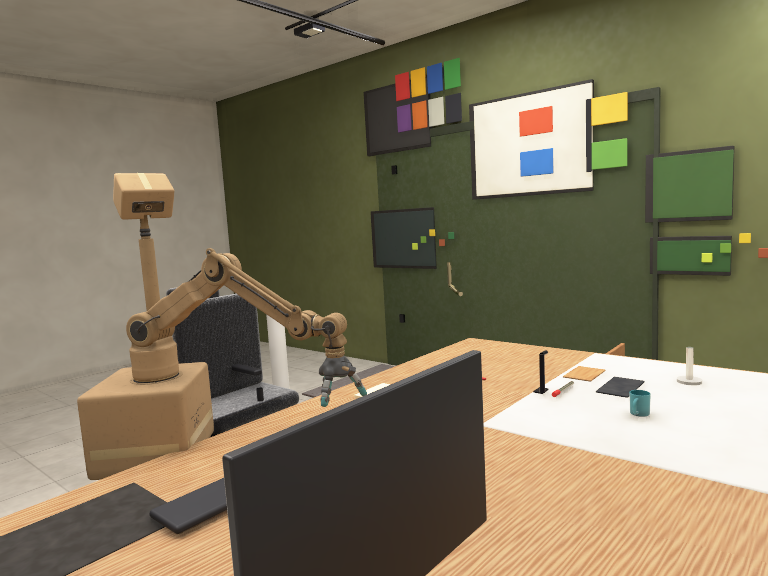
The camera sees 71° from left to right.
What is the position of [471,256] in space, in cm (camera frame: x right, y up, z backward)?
(74.7, 26.9, -461.4)

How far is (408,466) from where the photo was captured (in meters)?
0.75

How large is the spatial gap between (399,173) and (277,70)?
1.76 m

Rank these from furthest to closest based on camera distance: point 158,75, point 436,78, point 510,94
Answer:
point 158,75 > point 436,78 > point 510,94

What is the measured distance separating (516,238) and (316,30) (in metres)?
2.19

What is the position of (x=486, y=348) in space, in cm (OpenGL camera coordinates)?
(54.5, -32.2, -287.3)

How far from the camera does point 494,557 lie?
3.728 feet

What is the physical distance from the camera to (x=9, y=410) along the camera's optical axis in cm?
463.7

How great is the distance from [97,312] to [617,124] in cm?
528.0

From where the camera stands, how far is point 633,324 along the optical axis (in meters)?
3.83

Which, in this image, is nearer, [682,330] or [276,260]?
[682,330]

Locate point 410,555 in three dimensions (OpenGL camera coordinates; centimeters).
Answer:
(3.7, -37.7, -76.2)

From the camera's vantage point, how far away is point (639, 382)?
215.2 centimetres

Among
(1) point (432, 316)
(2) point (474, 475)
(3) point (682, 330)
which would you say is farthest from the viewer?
(1) point (432, 316)

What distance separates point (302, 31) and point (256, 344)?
7.986 feet

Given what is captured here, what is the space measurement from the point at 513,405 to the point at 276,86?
16.581ft

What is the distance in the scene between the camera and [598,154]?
3.79 m

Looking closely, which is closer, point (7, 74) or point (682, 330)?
point (682, 330)

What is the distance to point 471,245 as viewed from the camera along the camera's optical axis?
15.089 feet

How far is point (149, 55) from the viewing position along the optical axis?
4802 millimetres

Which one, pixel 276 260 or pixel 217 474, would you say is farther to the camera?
pixel 276 260

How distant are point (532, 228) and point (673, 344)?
50.90 inches

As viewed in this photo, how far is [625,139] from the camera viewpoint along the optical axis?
3667mm
